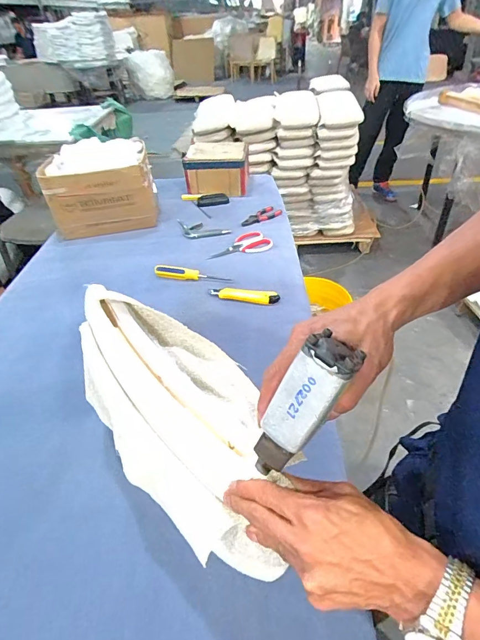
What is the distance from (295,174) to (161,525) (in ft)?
6.722

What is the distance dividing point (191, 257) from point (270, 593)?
0.794m

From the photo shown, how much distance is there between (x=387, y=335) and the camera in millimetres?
312

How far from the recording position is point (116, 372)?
47.3 cm

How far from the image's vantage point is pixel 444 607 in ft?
0.771

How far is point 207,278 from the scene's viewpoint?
93.2cm

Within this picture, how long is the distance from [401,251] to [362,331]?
240.7 cm

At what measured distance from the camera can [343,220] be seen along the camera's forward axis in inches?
93.49

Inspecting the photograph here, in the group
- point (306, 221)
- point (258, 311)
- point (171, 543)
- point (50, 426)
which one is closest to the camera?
point (171, 543)

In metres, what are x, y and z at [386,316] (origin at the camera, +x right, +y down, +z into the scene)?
(0.125, -0.003, 0.316)

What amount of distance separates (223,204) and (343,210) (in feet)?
4.226

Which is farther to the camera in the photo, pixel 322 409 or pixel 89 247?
pixel 89 247

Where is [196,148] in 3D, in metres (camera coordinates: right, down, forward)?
(-0.161, -0.635, 1.373)

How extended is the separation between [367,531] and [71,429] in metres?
0.503

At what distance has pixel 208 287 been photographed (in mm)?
899

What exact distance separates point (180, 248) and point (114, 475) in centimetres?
67.7

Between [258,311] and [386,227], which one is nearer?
[258,311]

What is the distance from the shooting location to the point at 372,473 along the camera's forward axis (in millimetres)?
1370

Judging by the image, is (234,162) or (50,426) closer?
(50,426)

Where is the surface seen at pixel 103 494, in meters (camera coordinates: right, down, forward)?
(-0.196, 0.251, 0.530)

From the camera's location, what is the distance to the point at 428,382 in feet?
4.851

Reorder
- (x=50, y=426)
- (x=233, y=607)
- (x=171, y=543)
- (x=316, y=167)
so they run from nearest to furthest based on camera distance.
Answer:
1. (x=233, y=607)
2. (x=171, y=543)
3. (x=50, y=426)
4. (x=316, y=167)

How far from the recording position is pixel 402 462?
1.541 ft
